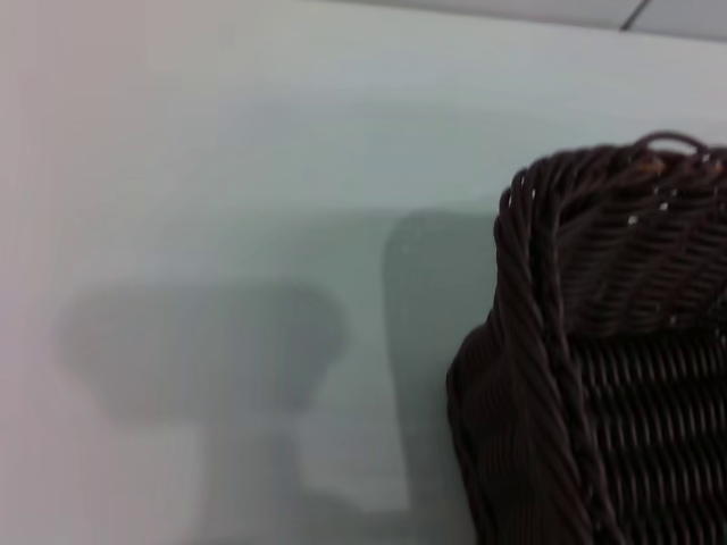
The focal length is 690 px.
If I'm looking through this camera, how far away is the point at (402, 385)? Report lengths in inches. approximately 10.9 in
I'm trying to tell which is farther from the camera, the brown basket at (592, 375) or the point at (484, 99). the point at (484, 99)
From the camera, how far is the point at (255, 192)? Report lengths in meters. approximately 0.302 m
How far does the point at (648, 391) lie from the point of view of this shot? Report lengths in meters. approximately 0.289 m
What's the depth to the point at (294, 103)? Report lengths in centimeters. approximately 33.1 cm
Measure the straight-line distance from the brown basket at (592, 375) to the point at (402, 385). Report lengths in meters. approximately 0.079 m
